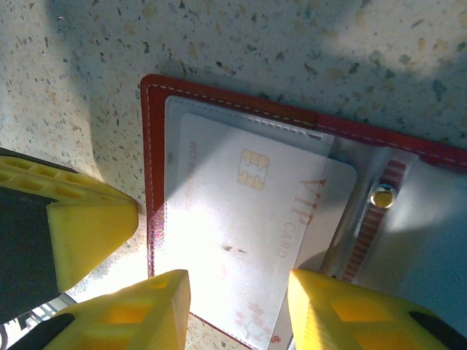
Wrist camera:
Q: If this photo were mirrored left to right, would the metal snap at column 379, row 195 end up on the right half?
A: No
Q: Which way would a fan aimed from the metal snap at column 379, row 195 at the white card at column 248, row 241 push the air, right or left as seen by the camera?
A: Left
